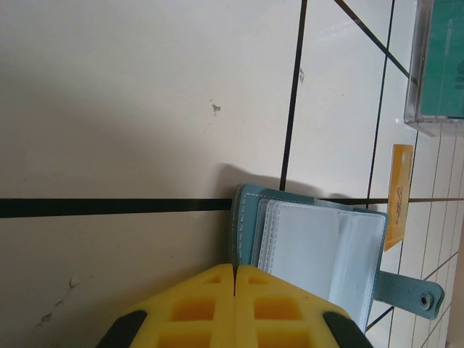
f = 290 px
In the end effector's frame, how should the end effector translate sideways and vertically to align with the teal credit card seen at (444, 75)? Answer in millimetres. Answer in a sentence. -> The in-plane displacement from the gripper axis to the teal credit card seen at (444, 75) amounts to 170 millimetres to the right and 43 millimetres up.
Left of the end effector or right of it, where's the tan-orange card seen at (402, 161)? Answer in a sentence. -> The tan-orange card seen at (402, 161) lies to the gripper's right.
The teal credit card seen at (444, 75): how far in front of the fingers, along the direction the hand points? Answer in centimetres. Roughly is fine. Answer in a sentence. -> Ignoring sideways offset, the teal credit card seen at (444, 75) is ahead of the fingertips along the approach axis by 17 centimetres.
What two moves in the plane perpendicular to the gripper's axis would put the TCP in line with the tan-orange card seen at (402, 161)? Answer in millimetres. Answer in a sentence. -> To center the tan-orange card seen at (402, 161) on the tool axis, the gripper moves 139 millimetres to the right and 21 millimetres down.
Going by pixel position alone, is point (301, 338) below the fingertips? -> Yes.
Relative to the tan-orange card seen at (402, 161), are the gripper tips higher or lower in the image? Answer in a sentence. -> The gripper tips are lower in the image.
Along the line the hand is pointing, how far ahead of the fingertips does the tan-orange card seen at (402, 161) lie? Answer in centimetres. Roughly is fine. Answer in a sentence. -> The axial distance from the jaws to the tan-orange card seen at (402, 161) is 15 centimetres.
